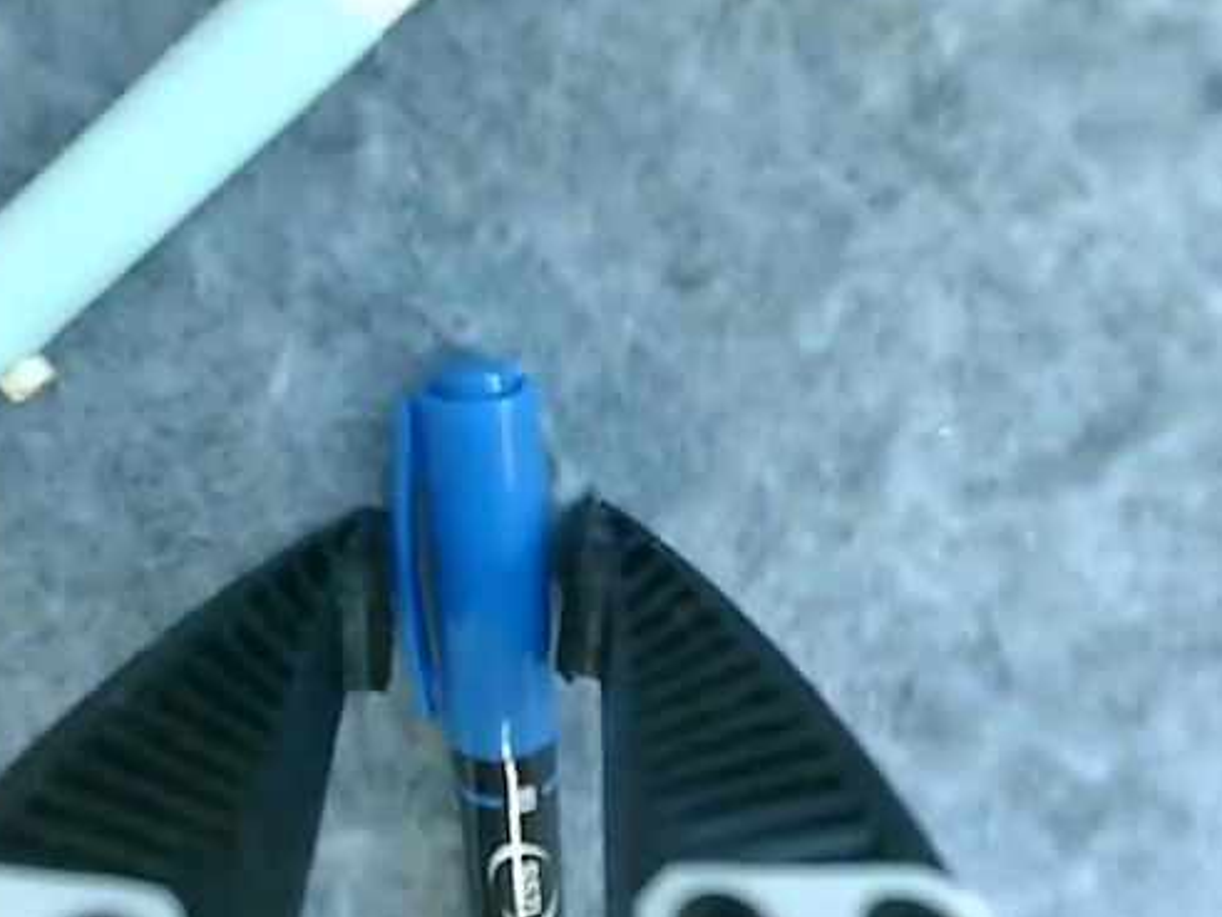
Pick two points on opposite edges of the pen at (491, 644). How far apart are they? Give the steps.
Actual span ≈ 1.5 cm
Endpoints: (405, 648), (549, 643)
Apparent span = sqrt((549 - 405)^2 + (648 - 643)^2) = 144 px
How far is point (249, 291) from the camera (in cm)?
11.6
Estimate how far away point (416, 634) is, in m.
0.11
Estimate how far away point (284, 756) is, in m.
0.09
